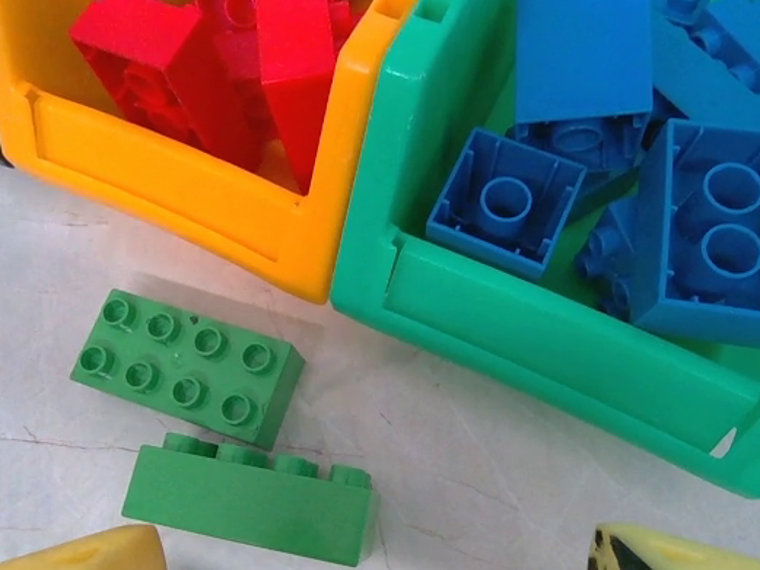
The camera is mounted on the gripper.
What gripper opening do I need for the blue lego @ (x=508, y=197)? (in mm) Close to 33 millimeters.
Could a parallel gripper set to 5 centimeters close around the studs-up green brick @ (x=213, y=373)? Yep.
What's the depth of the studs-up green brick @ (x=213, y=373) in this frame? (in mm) Roughly 170 millimeters from the viewpoint.
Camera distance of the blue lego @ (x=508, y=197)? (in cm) About 15 centimeters.
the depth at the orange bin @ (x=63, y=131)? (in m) 0.17 meters from the camera.
